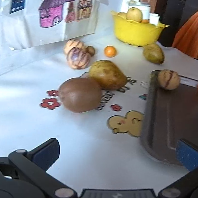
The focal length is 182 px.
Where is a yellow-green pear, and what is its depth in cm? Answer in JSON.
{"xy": [108, 74], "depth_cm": 30.5}
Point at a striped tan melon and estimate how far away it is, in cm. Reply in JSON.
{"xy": [167, 79], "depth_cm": 36.3}
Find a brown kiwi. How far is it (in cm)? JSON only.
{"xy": [80, 95], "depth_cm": 23.4}
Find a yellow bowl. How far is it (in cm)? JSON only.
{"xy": [135, 30], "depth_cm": 56.9}
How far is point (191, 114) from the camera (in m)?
0.32
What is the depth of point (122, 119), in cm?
26.9
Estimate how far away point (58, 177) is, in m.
0.16
